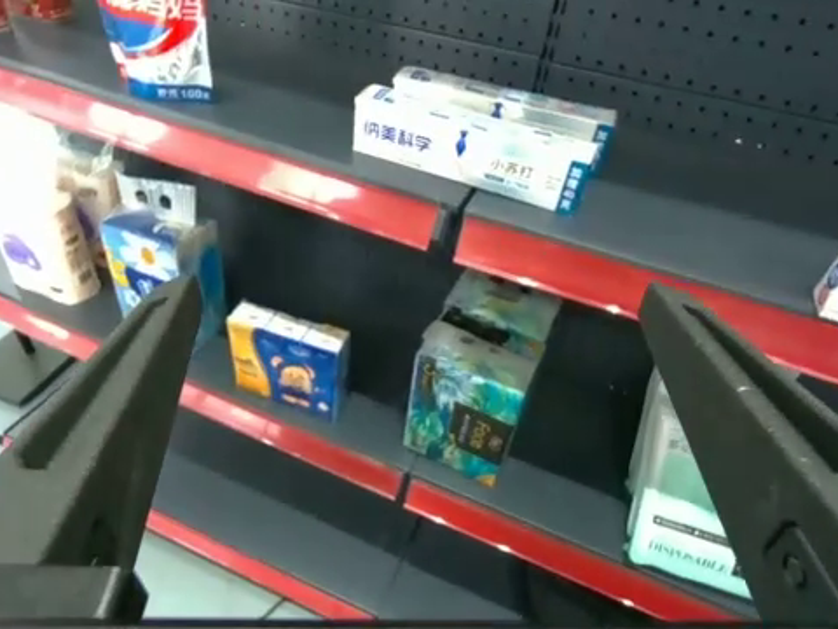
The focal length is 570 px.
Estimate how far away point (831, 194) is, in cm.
59.3
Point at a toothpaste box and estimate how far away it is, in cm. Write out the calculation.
Pixel: (519, 159)
Edge pixels: (355, 113), (585, 180)
Apparent span = sqrt((585 - 355)^2 + (180 - 113)^2) = 240 px
Real span: about 21.7 cm
Depth = focal length * real span / apparent span = 570 * 21.7 / 240 = 51.5 cm
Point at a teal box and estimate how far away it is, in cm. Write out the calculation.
Pixel: (473, 376)
Edge pixels: (413, 382), (516, 424)
Apparent span = sqrt((516 - 413)^2 + (424 - 382)^2) = 111 px
Real span: about 13.1 cm
Depth = focal length * real span / apparent span = 570 * 13.1 / 111 = 67.3 cm
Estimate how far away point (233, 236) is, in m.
1.04
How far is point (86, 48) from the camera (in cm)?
69.8
